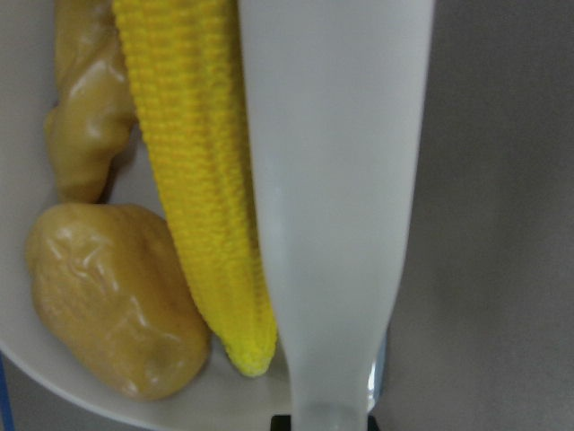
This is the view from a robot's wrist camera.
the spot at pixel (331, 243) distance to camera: 10.8cm
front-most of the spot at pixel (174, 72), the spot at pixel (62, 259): the spot at pixel (174, 72)
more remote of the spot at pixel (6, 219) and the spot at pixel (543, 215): the spot at pixel (6, 219)
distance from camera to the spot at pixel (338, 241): 10.8cm
